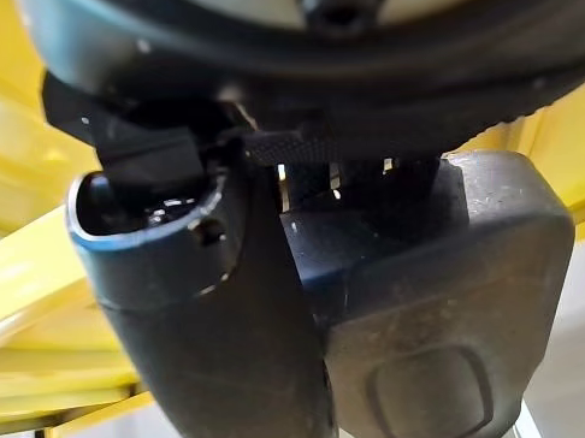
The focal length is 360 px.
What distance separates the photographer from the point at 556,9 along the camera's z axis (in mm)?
45

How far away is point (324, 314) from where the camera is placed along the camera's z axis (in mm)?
88

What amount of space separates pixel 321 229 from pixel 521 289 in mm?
55

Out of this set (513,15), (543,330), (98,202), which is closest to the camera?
(513,15)

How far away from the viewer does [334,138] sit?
62mm

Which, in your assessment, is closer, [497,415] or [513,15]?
[513,15]

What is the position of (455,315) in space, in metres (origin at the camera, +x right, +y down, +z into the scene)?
(0.042, 0.025, 0.090)

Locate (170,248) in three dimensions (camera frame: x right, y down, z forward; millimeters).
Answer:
(-20, 5, 62)

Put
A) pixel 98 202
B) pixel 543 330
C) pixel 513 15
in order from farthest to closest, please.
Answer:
pixel 543 330 > pixel 98 202 > pixel 513 15

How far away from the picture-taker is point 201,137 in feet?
0.202

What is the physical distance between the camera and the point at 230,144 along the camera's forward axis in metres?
0.064

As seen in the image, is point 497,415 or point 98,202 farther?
point 497,415

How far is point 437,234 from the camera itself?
0.086 m

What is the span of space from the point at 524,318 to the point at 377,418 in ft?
0.174

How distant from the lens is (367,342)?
9.1 centimetres

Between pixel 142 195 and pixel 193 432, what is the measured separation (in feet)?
0.182

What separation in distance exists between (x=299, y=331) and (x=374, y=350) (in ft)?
0.089

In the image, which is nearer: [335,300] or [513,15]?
[513,15]

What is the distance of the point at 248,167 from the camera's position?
0.066m

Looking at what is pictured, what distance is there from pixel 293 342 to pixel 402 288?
0.030 metres

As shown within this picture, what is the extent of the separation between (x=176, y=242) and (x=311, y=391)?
1.94 inches

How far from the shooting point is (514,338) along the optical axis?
0.321ft

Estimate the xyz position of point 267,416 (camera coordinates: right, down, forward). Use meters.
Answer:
(-0.006, 0.046, 0.081)
